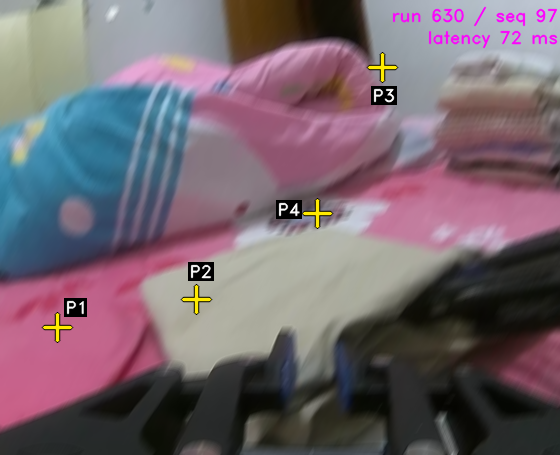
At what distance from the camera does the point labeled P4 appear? 622 millimeters
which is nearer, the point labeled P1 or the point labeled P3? the point labeled P1
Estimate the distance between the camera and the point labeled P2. 265 millimeters
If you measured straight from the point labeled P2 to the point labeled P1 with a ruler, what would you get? 225 millimeters
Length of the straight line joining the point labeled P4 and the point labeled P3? 2091 millimeters
